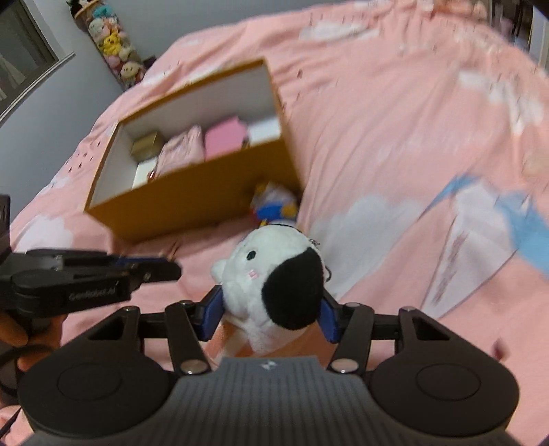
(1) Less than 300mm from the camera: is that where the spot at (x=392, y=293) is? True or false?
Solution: true
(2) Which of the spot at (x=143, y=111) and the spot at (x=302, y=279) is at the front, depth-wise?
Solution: the spot at (x=302, y=279)
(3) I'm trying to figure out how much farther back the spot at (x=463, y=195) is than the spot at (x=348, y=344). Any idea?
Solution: 73mm
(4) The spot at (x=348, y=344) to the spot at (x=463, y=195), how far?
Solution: 145mm
